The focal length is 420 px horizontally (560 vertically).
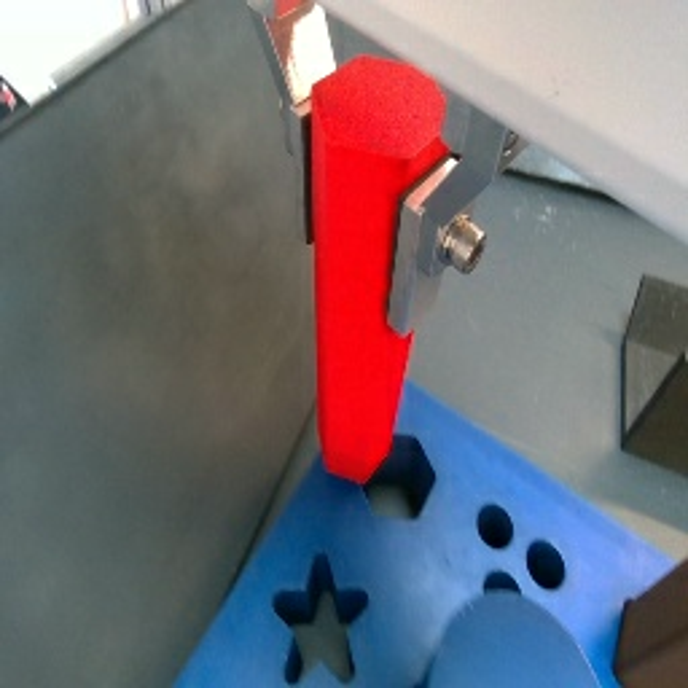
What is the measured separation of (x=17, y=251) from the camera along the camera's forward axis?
0.202 meters

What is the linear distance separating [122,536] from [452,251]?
0.195m

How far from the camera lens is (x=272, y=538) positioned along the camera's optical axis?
0.220 meters

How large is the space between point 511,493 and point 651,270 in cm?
27.0

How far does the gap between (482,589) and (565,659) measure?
0.110 metres

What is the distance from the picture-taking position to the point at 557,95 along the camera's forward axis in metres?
0.066

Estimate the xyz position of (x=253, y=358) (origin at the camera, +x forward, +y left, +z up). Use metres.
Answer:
(0.283, 0.055, -0.006)

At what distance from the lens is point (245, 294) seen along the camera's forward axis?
0.286 meters

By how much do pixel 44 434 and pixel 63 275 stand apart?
61 mm

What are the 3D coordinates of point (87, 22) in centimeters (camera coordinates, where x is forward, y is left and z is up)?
(71.6, 42.7, 41.8)

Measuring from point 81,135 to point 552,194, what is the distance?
1.393ft

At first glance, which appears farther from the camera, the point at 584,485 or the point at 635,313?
the point at 635,313

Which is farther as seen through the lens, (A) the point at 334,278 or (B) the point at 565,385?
(B) the point at 565,385

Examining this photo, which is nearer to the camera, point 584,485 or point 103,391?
point 103,391

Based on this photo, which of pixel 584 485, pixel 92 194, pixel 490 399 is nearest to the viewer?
pixel 92 194

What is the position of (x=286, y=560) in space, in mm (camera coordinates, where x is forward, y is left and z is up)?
(214, 25, -82)

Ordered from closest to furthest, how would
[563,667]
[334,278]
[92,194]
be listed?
[563,667] < [334,278] < [92,194]

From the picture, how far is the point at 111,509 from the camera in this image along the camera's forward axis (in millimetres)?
213

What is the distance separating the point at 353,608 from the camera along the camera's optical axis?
216mm

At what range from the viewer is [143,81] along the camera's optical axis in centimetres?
25.8

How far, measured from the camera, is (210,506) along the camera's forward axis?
248mm

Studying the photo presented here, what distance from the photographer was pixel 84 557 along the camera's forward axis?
0.202m

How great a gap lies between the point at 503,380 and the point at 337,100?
0.812 ft
